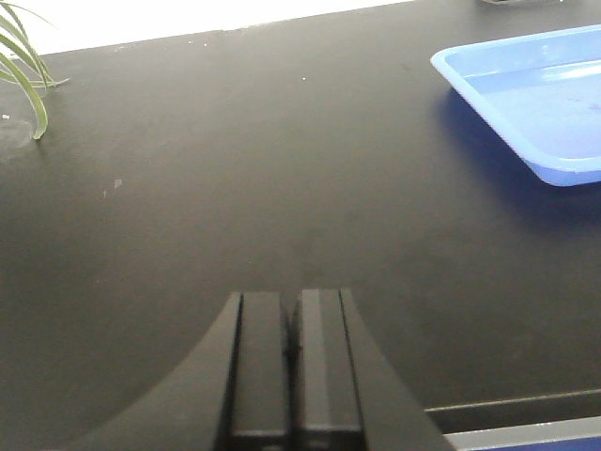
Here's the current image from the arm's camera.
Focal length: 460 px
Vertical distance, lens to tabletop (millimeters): 213
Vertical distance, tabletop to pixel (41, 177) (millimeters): 0
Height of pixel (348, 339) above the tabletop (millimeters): 136
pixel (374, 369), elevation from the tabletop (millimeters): 138
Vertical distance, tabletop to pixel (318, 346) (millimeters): 137
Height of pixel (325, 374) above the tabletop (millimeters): 139
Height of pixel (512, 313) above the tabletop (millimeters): 0
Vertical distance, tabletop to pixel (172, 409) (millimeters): 149
